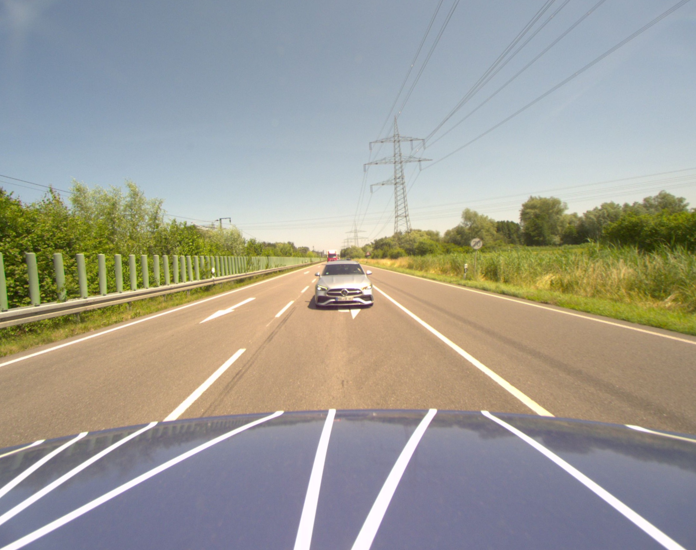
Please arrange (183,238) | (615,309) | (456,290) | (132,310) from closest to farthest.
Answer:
(615,309)
(132,310)
(456,290)
(183,238)

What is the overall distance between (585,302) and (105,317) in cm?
1477

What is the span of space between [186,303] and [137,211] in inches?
296

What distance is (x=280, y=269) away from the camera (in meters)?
33.5

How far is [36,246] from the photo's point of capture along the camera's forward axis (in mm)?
8570

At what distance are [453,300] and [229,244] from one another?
22.5 m

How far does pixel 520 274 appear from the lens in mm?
14632

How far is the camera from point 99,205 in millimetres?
13392

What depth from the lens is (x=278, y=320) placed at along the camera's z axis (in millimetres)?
8573

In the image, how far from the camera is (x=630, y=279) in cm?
977

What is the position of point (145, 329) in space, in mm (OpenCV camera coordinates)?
(-5306, 1415, 7588)

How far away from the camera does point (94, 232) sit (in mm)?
11915

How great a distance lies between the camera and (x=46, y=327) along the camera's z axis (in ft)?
22.4

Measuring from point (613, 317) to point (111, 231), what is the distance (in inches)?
747

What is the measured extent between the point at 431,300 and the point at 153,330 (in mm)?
8959

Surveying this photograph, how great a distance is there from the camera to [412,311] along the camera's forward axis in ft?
30.0

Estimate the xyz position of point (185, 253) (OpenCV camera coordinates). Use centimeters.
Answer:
(-973, -131, 1719)

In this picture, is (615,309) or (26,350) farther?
(615,309)

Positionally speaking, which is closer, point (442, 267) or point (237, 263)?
point (237, 263)

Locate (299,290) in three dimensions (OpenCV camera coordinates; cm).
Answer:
(-260, 81, 1576)

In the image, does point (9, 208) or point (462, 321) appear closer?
point (462, 321)

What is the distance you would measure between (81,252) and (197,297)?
4532mm

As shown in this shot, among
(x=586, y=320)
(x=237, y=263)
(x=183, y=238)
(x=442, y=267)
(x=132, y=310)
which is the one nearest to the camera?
(x=586, y=320)
